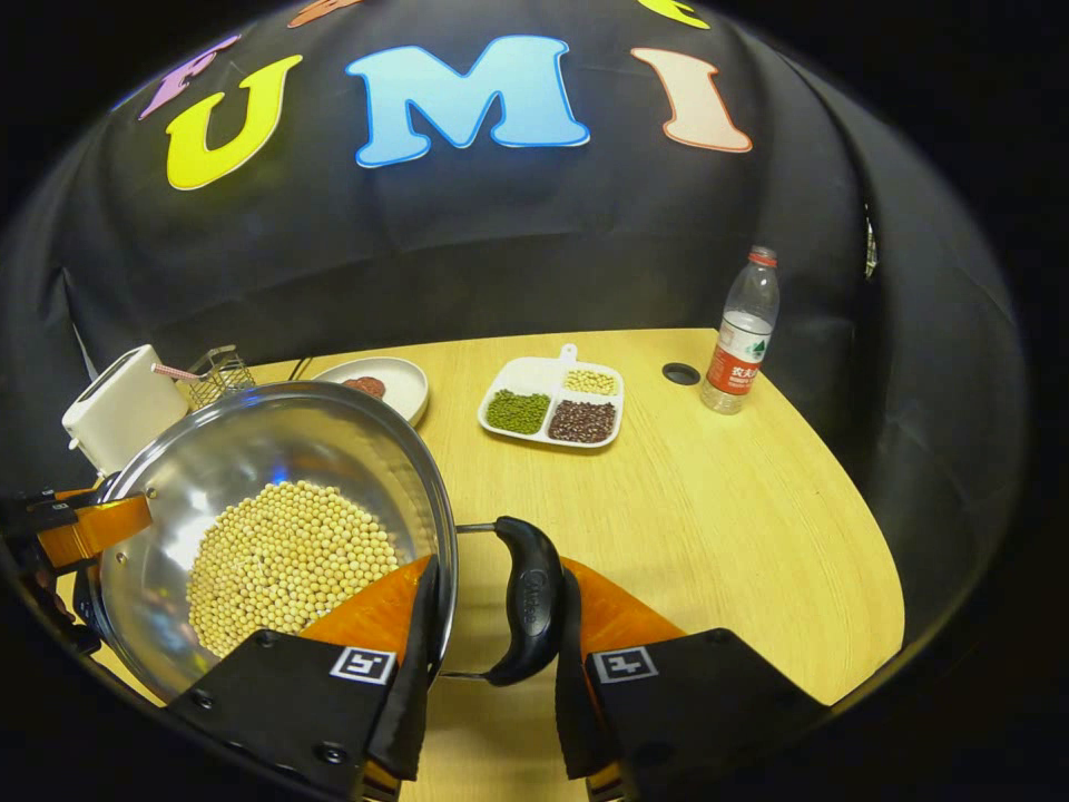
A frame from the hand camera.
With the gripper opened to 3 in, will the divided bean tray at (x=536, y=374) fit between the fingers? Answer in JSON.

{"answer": false}

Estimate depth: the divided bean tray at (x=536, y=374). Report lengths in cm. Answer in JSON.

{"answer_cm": 46.7}

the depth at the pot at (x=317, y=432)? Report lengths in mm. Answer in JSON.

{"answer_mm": 220}

